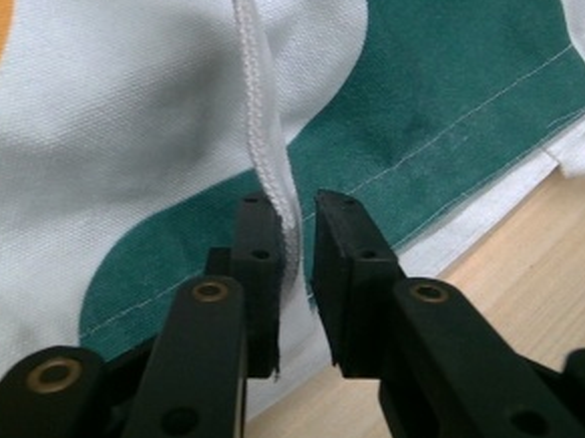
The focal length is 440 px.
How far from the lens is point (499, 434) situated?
0.05 metres

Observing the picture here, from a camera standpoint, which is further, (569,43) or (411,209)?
(569,43)

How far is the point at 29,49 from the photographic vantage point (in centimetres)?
11.1

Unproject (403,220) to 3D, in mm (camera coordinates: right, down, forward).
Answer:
(39, 0, 157)

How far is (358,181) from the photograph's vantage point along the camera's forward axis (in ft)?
0.51

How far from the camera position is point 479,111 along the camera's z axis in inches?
6.77

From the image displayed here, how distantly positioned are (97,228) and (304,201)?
0.07 meters

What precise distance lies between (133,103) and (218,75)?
2.7 cm

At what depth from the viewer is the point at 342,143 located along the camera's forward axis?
155 millimetres

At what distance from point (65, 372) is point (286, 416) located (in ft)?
0.33

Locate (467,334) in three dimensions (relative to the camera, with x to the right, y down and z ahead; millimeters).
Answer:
(26, 17, 66)

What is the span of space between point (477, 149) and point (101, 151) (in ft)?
0.44

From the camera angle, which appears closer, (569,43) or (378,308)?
(378,308)

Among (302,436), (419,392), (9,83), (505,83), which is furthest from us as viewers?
(505,83)

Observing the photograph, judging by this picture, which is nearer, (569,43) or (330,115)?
(330,115)

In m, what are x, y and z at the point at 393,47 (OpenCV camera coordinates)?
(0.036, -0.062, 0.160)

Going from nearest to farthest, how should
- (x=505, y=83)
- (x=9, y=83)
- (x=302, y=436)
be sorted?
(x=9, y=83)
(x=302, y=436)
(x=505, y=83)

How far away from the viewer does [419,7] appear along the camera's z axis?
0.538 feet

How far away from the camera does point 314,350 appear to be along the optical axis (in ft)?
0.49

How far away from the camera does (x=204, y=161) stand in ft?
0.44

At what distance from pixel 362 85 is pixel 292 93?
27 millimetres

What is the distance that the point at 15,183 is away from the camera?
11.4 cm

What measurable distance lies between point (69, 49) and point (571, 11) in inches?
7.51
